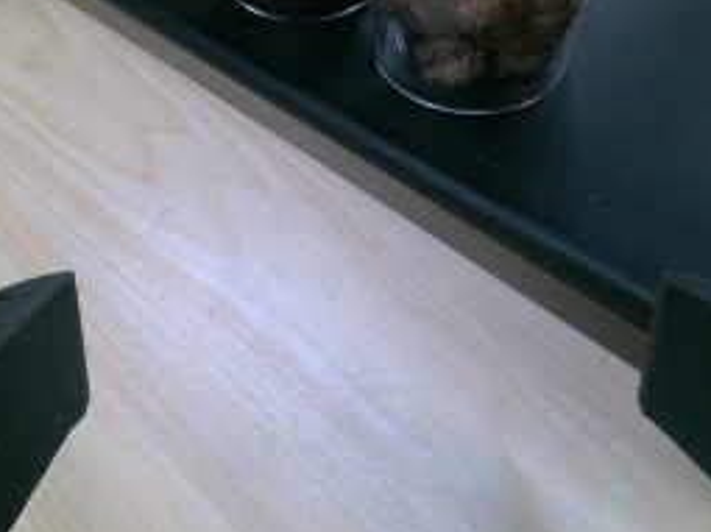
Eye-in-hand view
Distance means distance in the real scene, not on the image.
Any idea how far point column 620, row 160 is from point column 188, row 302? Roughly 13.0 cm in a straight line.
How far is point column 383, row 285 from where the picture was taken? 16.7 cm, roughly.
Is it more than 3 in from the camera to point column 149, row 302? Yes.
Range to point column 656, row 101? Roughly 19.5 cm.
